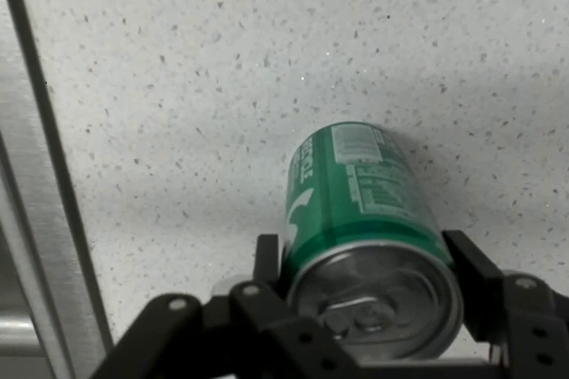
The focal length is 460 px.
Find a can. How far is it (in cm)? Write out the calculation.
Pixel: (368, 280)
Endpoints: (280, 285), (433, 219)
Size in pixels = sqrt((433 - 280)^2 + (285 - 219)^2) = 167 px
True size ≈ 5.4 cm
Distance = focal length * true size / size in pixels = 460 * 5.4 / 167 = 14.9 cm
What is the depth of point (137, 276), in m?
0.270
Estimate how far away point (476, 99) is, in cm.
21.1
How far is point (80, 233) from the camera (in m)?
0.259
